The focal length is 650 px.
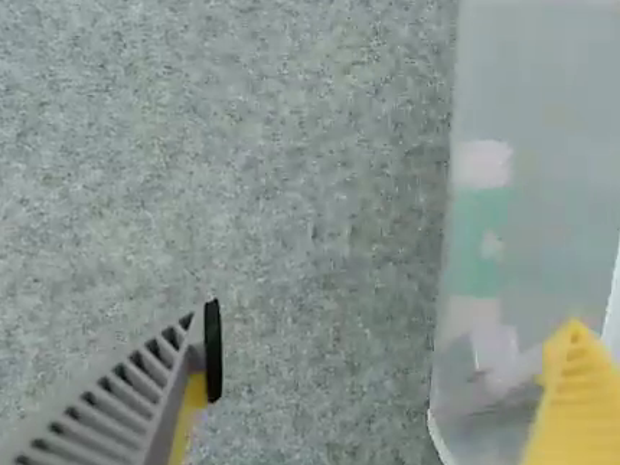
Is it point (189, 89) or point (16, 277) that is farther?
point (189, 89)

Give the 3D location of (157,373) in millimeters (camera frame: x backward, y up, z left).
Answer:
(-103, -23, 24)

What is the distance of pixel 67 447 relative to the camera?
0.285 feet

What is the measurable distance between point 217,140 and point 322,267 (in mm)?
89

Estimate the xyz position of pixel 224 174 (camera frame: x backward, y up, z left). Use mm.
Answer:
(-343, 31, 45)

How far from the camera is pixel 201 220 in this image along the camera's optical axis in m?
0.33

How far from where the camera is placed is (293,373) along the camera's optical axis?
318mm

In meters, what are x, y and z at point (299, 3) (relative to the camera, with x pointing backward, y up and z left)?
(-0.381, 0.134, 0.006)

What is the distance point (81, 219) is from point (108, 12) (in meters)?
0.12

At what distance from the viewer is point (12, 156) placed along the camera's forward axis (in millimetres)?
330

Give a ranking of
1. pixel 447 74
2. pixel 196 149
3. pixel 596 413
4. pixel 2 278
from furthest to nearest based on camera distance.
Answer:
pixel 447 74 → pixel 196 149 → pixel 2 278 → pixel 596 413

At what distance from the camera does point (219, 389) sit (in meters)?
0.12

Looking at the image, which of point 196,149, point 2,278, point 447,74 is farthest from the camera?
point 447,74

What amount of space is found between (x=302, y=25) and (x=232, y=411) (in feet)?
0.71

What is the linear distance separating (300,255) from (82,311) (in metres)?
0.11

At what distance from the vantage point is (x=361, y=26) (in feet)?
1.25

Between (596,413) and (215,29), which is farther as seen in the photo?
(215,29)

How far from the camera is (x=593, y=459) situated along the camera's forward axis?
0.09 m

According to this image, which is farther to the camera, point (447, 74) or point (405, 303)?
point (447, 74)

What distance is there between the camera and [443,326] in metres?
0.33

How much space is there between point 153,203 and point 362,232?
0.11 metres

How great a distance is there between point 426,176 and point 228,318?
13.1cm

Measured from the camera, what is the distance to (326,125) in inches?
14.16
